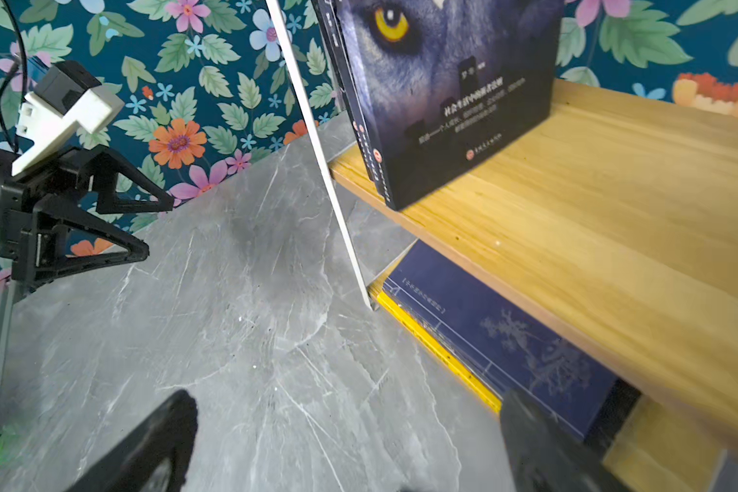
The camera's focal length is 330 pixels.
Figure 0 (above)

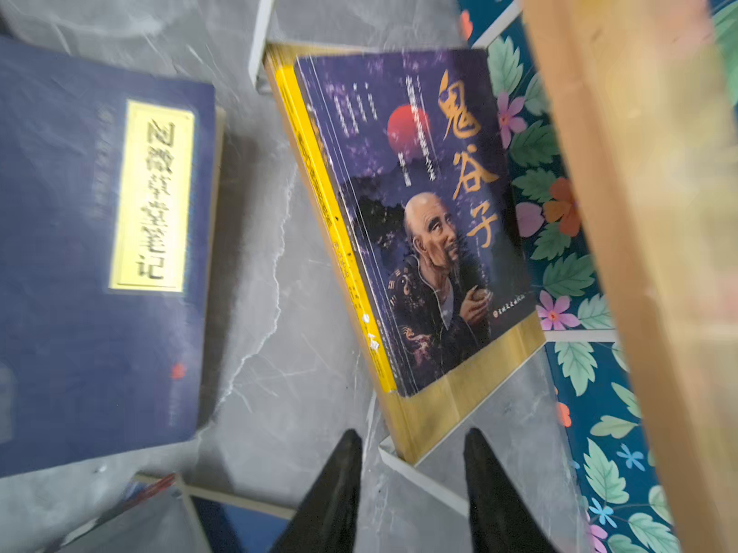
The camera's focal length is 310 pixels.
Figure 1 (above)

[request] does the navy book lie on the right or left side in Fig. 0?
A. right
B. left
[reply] A
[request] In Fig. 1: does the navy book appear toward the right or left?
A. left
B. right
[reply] A
